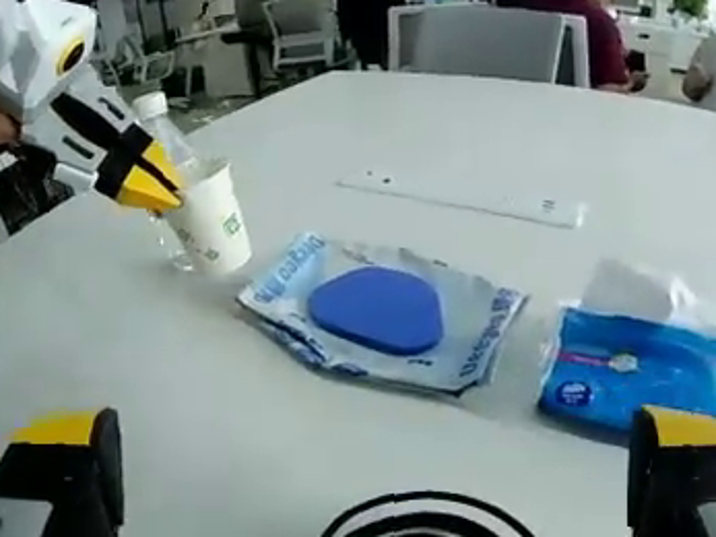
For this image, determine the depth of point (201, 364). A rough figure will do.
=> Somewhere near 0.33 metres.
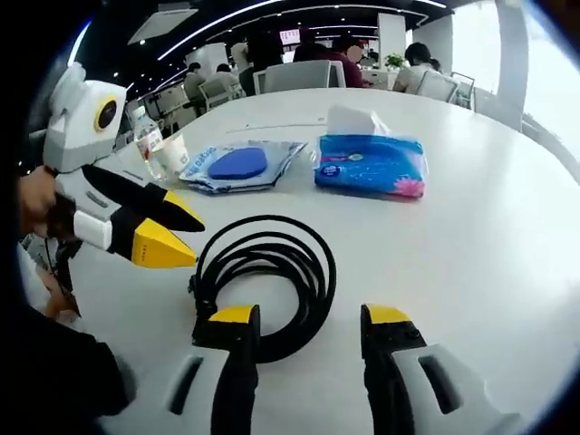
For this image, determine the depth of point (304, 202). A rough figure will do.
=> Somewhere near 0.23 metres.
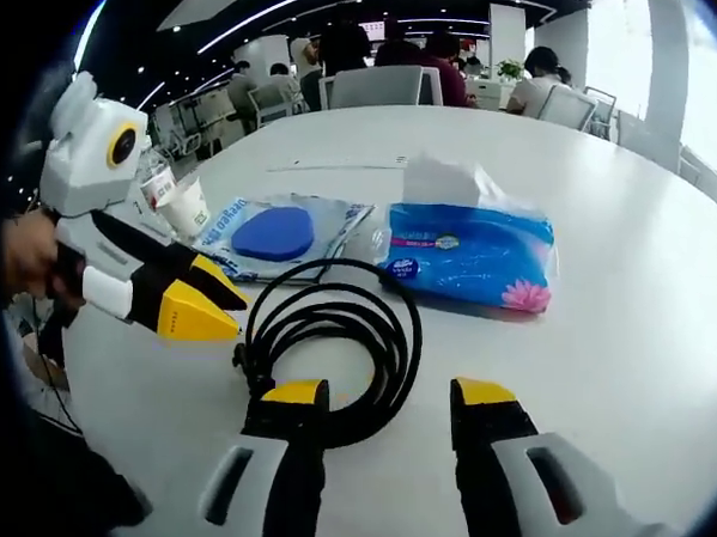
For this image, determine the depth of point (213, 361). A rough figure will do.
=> Somewhere near 0.18 metres.
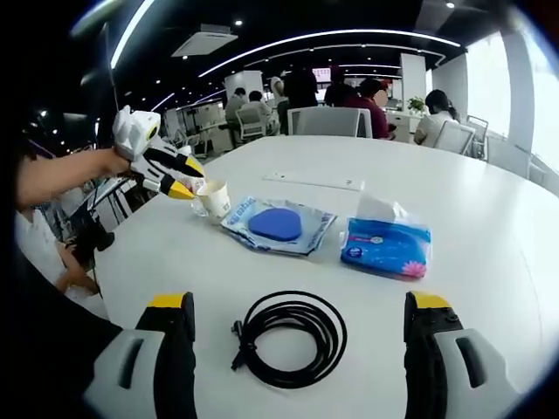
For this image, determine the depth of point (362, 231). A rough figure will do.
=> Somewhere near 0.27 metres.
